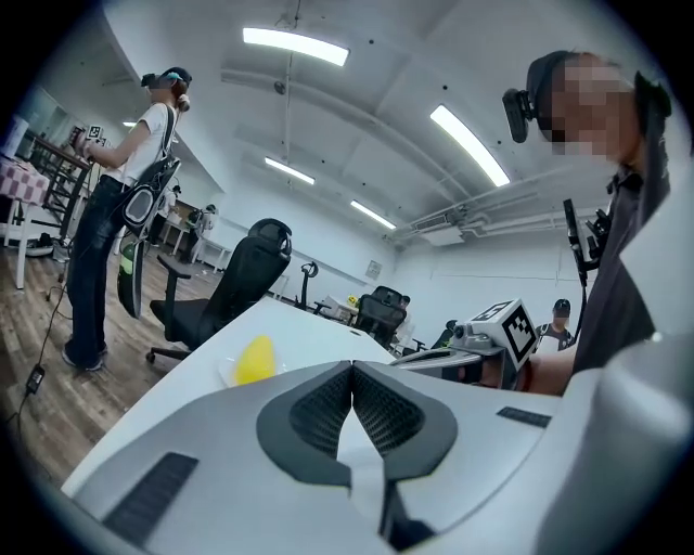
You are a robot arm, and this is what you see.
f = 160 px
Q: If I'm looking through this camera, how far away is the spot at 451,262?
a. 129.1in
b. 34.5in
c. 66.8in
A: a.
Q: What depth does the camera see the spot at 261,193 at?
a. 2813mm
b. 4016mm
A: b.
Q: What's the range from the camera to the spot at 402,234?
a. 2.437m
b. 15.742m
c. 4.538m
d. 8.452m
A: c.
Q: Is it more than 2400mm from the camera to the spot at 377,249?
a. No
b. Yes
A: b.
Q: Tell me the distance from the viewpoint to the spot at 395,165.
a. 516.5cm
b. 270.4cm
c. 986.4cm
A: b.
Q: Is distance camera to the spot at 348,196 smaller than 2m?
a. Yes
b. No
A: b.
